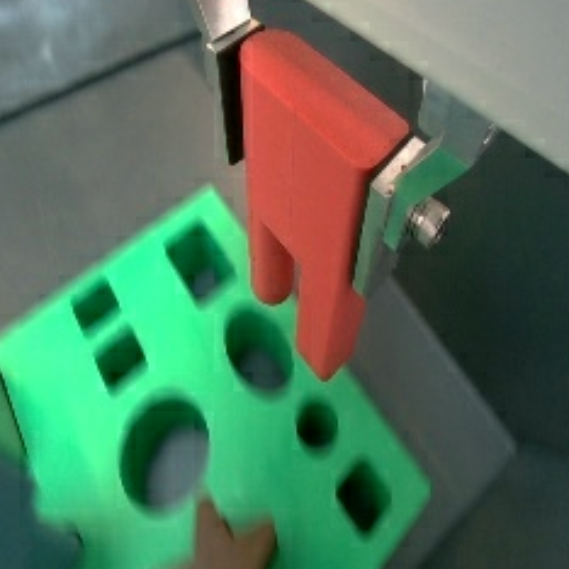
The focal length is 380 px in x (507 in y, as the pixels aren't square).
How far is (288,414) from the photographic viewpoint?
9.21 inches

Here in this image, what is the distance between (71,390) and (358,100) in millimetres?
220

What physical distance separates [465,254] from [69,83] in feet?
1.460

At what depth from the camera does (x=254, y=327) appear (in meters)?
0.283

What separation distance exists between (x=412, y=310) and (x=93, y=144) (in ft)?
1.146

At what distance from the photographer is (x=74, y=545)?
194 millimetres

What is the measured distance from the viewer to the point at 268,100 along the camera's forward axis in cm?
12.1

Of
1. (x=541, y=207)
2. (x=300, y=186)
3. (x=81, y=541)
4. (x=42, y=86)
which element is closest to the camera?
(x=300, y=186)

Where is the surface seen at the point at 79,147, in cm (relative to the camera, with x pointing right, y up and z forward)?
(-22.0, 11.1, 40.1)

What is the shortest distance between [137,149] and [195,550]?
0.332 m

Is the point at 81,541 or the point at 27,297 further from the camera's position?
the point at 27,297

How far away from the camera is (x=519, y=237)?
0.242 metres

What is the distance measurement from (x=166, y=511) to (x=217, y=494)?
59 millimetres

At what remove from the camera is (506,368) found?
27.0 cm

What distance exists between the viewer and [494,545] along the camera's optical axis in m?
0.226

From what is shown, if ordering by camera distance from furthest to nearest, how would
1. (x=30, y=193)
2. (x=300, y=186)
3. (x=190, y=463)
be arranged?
(x=30, y=193), (x=190, y=463), (x=300, y=186)

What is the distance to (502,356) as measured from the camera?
27.1 cm

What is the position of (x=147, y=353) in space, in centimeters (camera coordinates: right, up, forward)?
(-9.0, -3.4, 24.9)

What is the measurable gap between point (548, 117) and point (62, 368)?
26.8 centimetres

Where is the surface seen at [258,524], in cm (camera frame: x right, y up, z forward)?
(-1.1, -7.7, 16.3)

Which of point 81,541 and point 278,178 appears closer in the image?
point 278,178

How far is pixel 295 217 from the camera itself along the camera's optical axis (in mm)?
139

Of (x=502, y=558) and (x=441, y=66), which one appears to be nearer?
(x=441, y=66)
